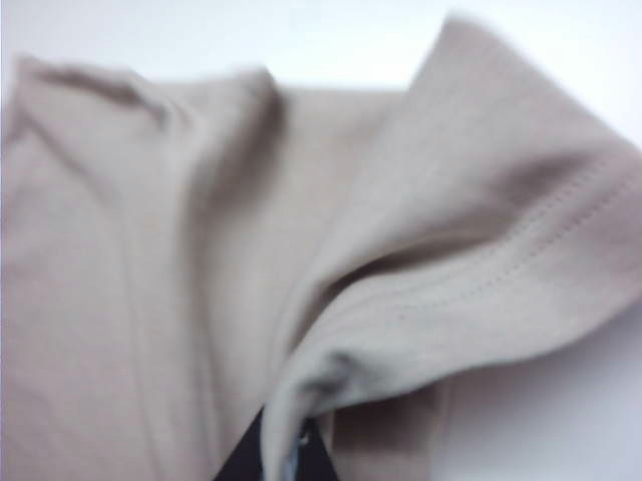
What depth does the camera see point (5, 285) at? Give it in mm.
about 256 mm
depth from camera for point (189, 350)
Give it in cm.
about 17.4 cm
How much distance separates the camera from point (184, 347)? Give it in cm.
about 17.6 cm
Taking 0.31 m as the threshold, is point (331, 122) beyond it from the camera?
no
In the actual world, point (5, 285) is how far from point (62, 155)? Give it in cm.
about 8.3 cm
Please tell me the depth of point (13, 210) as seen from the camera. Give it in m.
about 0.261 m
